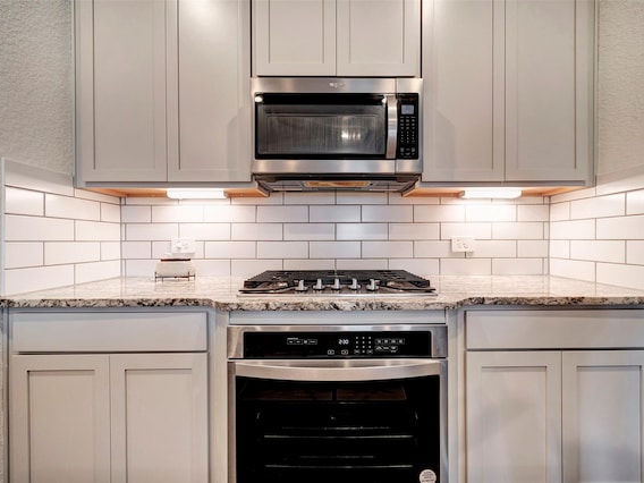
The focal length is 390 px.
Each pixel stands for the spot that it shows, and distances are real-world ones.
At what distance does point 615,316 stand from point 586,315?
10 centimetres

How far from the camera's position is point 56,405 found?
1.40m

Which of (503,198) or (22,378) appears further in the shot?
(503,198)

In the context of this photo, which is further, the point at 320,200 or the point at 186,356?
the point at 320,200

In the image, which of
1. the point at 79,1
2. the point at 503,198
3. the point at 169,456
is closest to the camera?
the point at 169,456

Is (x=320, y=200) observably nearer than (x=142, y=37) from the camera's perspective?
No

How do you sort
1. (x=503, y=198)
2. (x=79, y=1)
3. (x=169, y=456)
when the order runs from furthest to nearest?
(x=503, y=198) > (x=79, y=1) > (x=169, y=456)

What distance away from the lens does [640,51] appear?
55.8 inches

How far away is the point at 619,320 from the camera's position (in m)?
1.35

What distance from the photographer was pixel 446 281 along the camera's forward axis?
6.03ft

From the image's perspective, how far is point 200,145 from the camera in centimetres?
168

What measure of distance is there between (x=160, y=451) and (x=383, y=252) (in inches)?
51.0

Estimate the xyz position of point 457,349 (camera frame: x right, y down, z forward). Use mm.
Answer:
(490, 390, 1379)

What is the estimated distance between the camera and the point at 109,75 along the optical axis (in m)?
1.67

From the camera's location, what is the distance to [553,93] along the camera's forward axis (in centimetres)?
162

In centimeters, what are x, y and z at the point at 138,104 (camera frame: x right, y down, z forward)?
(-78, -58, 168)

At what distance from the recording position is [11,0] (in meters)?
1.42

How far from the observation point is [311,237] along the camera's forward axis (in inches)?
80.3

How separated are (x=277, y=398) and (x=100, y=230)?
1230mm

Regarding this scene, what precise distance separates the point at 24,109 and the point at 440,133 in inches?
63.5

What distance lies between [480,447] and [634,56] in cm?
158

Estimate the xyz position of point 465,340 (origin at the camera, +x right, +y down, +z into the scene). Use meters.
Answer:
(0.52, 0.36, 1.38)

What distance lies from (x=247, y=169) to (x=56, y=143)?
0.76m
